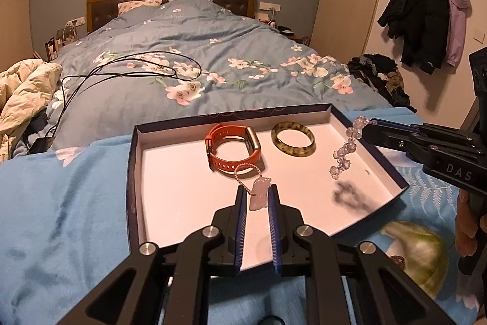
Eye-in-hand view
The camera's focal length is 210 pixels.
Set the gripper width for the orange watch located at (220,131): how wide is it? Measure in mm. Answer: ~61 millimetres
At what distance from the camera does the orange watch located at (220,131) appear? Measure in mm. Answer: ~259 millimetres
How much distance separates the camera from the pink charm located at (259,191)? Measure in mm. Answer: ~138 millimetres
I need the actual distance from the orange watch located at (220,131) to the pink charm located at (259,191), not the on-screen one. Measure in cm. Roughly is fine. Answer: ~14 centimetres
